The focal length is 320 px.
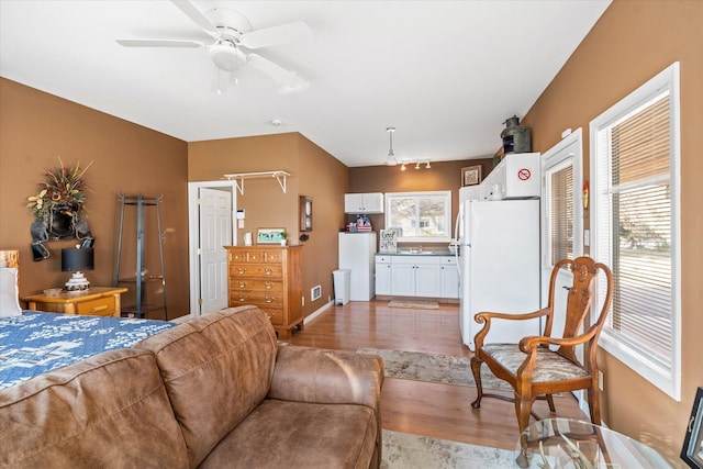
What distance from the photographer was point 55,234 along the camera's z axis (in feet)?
9.65

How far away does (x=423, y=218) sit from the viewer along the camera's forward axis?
252 inches

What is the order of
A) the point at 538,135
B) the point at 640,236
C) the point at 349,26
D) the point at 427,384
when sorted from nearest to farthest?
the point at 640,236 < the point at 349,26 < the point at 427,384 < the point at 538,135

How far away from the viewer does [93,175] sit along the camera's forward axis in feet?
11.0

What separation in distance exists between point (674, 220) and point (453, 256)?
4361 millimetres

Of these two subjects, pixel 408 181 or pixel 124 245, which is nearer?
pixel 124 245

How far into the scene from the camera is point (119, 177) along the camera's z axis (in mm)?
3650

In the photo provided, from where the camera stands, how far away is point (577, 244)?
93.5 inches

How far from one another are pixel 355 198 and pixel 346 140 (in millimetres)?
1796

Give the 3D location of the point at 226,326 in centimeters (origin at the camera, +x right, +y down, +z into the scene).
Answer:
(-60, 45, 154)

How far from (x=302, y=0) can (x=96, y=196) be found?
9.93 feet

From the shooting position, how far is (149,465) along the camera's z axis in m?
0.95

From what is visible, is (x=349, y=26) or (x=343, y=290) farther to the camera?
(x=343, y=290)

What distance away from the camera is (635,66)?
169 cm

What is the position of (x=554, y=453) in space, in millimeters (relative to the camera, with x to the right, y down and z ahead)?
(857, 924, 1346)

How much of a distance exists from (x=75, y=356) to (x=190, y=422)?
882 millimetres

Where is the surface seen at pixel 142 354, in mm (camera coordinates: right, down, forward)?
(-746, 427, 1135)

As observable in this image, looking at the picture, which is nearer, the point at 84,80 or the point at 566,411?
the point at 566,411

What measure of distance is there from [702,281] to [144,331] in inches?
112

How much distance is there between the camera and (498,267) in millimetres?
3299

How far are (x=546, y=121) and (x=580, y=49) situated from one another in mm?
775

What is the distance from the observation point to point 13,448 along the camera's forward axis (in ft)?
2.41

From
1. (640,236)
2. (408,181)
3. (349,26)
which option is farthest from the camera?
(408,181)
